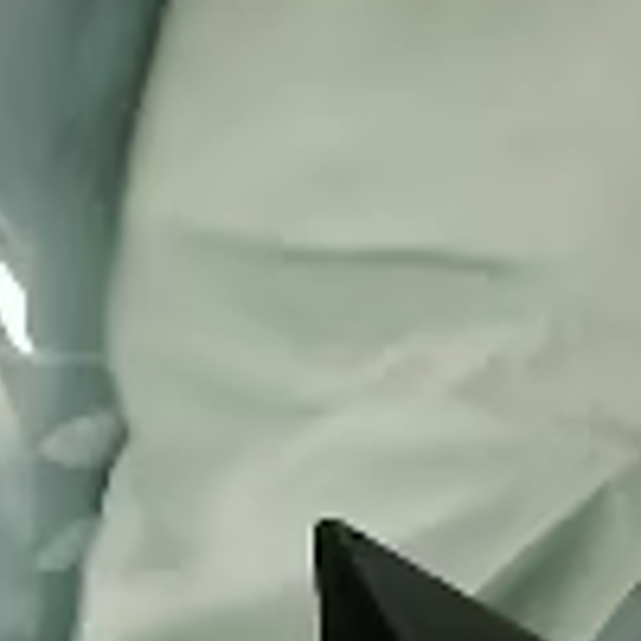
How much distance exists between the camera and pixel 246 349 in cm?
24.5

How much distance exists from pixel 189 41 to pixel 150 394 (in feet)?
0.210

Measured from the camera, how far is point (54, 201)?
0.198 metres

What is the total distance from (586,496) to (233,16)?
19.9 centimetres

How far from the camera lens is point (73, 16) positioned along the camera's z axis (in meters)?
0.181

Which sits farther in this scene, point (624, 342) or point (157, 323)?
point (624, 342)

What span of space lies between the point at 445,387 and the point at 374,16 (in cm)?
9.6

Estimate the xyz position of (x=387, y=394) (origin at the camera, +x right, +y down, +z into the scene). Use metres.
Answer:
(0.012, 0.013, 0.282)

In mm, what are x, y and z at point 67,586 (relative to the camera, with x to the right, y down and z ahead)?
(-43, 46, 260)

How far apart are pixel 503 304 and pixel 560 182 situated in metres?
0.027

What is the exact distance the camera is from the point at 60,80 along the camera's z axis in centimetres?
18.6

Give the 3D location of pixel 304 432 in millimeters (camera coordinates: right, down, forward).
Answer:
(-3, 20, 273)

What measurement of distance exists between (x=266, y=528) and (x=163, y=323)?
70 millimetres

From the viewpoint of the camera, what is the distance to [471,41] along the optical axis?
23.1cm

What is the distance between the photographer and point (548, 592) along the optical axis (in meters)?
0.388

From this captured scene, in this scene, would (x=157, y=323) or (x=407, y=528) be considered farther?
(x=407, y=528)

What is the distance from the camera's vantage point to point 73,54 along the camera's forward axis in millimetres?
185

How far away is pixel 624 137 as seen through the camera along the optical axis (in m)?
0.273

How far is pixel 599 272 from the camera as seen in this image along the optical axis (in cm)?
29.9

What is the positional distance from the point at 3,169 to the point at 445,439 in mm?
139
